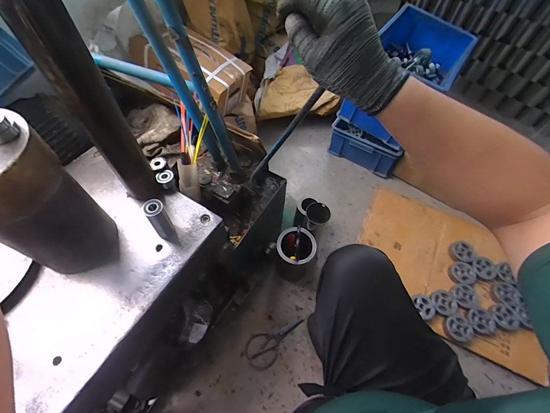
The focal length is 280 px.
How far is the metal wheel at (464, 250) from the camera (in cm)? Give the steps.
Edges: (450, 252), (475, 252)
Real span across the view: about 9.0 cm
Apparent span = 475 - 450 = 25 px
Depth = focal length * real span / apparent span = 280 * 9.0 / 25 = 100.8 cm
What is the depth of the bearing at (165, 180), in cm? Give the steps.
Edges: (163, 170), (168, 189)
Real span across the view: about 4.2 cm
Apparent span = sqrt((168 - 163)^2 + (189 - 170)^2) = 20 px
Depth = focal length * real span / apparent span = 280 * 4.2 / 20 = 58.8 cm
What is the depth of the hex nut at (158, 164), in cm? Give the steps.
Edges: (149, 163), (167, 163)
Real span across the view: about 3.9 cm
Apparent span = 167 - 149 = 18 px
Depth = focal length * real span / apparent span = 280 * 3.9 / 18 = 60.7 cm
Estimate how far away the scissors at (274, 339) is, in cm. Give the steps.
Edges: (299, 318), (262, 370)
Real span across the view: about 19.6 cm
Apparent span = sqrt((299 - 262)^2 + (370 - 318)^2) = 64 px
Depth = focal length * real span / apparent span = 280 * 19.6 / 64 = 85.8 cm
